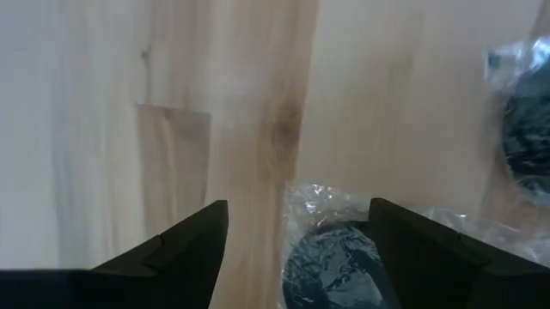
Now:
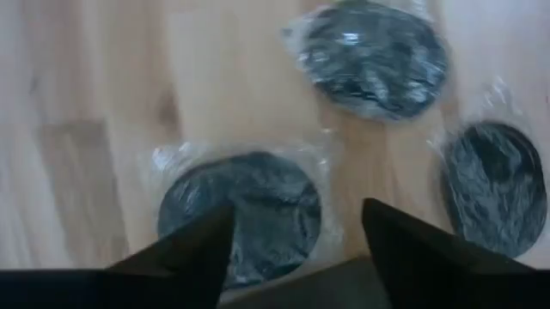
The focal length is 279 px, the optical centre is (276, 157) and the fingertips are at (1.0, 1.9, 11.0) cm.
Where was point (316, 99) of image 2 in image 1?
[490, 177]
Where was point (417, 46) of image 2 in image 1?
out of view
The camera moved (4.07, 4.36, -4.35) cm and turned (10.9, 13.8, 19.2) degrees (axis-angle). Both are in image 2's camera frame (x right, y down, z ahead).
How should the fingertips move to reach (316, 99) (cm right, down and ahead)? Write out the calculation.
Same point in image 1: (490, 177)
Lens distortion: small
Corrected for the turn = (490, 177) rotated by (-10.9, -13.8, -19.2) degrees = (404, 171)
Disparity in x = 404 - 316 = 88 px
Pixels from centre = 404 - 276 = 128 px
Depth = (focal length * move right - pixels from centre * move ahead) / disparity = (279 * 4.07 - 128 * (-4.35)) / 88 = (1135.53 - (-556.8)) / 88 = 1692.33 / 88 = 19.2 cm
Right of the camera = (x - centre x) * depth / focal length = (316 - 276) * 19.2 / 279 = 2.8 cm
Down from the camera = (y - centre y) * depth / focal length = (99 - 157) * 19.2 / 279 = -4.0 cm
Offset = (right, down, depth) - fingertips = (2.8, -4.0, 19.2) - (1.0, 1.9, 11.0) = (1.8, -5.9, 8.2) cm
Would closing now pinch that exact spot? no
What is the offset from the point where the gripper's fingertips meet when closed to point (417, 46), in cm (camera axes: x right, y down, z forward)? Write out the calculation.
Same point in image 1: out of view, so can't triangulate
Depth by eye: about 19.1 cm
Right of the camera = (x - centre x) * depth / focal length = (417 - 276) * 19.1 / 279 = 9.7 cm
Down from the camera = (y - centre y) * depth / focal length = (46 - 157) * 19.1 / 279 = -7.6 cm
Offset = (right, down, depth) - fingertips = (9.7, -7.6, 19.1) - (1.0, 1.9, 11.0) = (8.7, -9.5, 8.1) cm
Would closing now pinch that exact spot? no
